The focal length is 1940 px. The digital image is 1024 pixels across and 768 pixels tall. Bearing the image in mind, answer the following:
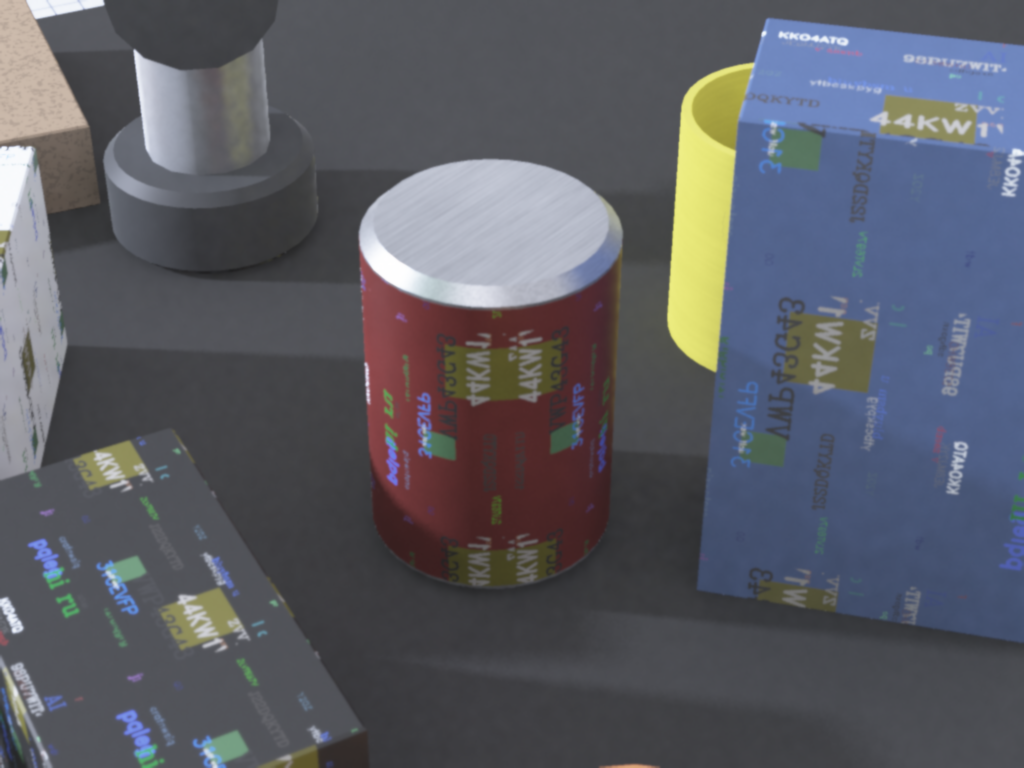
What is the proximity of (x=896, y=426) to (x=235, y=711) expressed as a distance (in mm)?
202

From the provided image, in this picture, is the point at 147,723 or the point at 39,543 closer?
the point at 147,723

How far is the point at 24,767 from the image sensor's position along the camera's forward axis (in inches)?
18.31

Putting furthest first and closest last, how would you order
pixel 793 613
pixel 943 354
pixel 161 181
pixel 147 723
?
pixel 161 181 > pixel 793 613 > pixel 943 354 > pixel 147 723

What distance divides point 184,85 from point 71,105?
8.2cm

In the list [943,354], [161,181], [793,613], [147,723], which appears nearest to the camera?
[147,723]

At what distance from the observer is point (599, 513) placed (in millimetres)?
587

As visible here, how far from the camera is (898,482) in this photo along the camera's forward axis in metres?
0.54

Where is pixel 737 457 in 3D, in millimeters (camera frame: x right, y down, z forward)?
(64, 21, 550)

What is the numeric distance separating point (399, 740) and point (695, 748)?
3.21 inches

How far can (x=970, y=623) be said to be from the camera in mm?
566

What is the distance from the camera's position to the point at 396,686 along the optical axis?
55.2 centimetres

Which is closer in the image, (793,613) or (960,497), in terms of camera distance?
(960,497)

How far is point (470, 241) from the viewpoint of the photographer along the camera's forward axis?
0.54 metres

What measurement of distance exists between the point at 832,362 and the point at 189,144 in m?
0.28

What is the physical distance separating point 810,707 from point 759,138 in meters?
0.17

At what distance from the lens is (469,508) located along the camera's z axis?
560 mm

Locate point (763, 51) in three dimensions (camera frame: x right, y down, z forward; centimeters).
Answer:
(6.7, -8.8, 51.5)

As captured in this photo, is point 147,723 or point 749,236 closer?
point 147,723

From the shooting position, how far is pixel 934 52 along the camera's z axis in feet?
1.69

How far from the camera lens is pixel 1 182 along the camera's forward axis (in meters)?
0.61

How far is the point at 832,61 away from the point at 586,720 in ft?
0.63

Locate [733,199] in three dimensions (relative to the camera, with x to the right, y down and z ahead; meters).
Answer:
(0.057, -0.047, 0.500)
